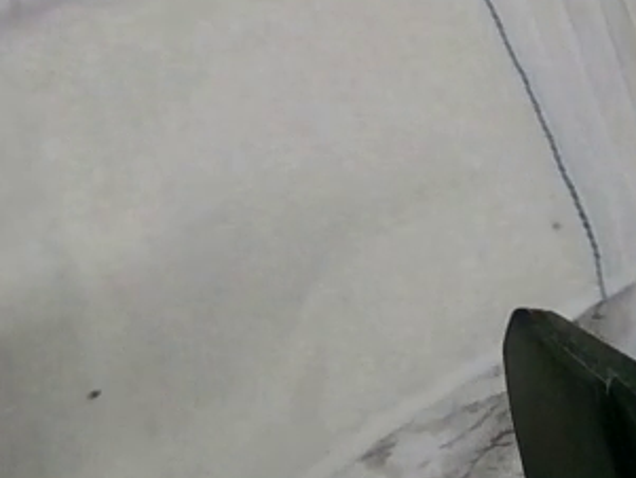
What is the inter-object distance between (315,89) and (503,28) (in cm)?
8.2

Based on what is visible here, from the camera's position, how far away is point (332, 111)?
29.1cm

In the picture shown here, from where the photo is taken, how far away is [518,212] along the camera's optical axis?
325 mm

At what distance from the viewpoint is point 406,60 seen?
0.308 m

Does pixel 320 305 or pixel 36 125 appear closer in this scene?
pixel 36 125

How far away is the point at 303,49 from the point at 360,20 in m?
0.025

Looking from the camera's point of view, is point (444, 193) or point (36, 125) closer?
point (36, 125)

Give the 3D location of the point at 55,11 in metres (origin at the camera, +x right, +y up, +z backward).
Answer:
(-0.072, 0.062, -0.246)

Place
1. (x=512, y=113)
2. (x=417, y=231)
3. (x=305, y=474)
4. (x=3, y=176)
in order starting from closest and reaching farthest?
(x=3, y=176)
(x=305, y=474)
(x=417, y=231)
(x=512, y=113)

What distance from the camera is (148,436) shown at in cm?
25.6

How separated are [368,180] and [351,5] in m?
0.058

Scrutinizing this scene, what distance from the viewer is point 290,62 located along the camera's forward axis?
0.285m

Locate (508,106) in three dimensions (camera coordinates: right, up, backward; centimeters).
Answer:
(6.7, 4.7, -32.8)

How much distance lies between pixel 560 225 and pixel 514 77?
5.6 centimetres

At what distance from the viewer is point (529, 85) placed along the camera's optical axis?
334 millimetres

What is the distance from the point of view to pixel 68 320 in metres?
0.239

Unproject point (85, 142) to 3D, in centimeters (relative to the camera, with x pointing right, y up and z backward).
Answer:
(-6.3, 2.6, -24.5)

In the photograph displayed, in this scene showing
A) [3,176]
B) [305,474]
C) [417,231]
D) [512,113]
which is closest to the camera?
[3,176]

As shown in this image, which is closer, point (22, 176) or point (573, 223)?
point (22, 176)

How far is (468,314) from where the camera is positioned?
310 millimetres

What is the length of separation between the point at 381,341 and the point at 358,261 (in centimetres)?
2.7

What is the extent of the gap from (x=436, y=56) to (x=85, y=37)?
4.86 inches

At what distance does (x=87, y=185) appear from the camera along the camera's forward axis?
24.4 cm
